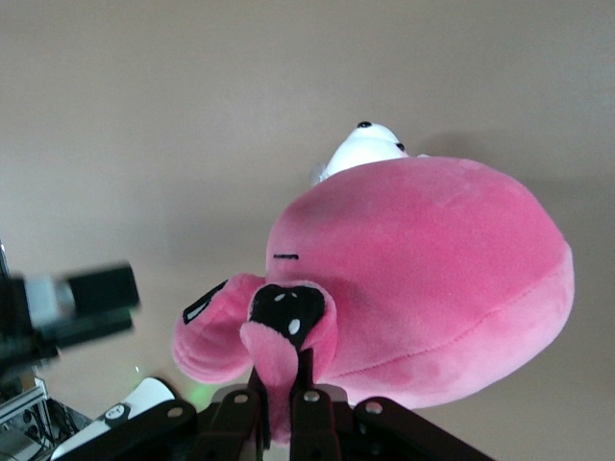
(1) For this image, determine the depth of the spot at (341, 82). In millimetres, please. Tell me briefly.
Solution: The z-distance from the camera to the spot at (341, 82) is 518 mm.
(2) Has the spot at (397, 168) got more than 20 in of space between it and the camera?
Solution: nope
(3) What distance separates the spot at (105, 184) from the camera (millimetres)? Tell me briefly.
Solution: The z-distance from the camera to the spot at (105, 184) is 833 mm.
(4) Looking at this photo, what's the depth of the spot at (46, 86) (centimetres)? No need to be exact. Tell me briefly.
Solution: Measured from the camera, the spot at (46, 86) is 85 cm away.
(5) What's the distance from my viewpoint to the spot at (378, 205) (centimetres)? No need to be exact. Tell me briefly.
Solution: The distance between the lens and the spot at (378, 205) is 18 cm.
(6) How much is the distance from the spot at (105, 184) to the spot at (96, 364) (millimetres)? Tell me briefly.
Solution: The spot at (105, 184) and the spot at (96, 364) are 550 mm apart.
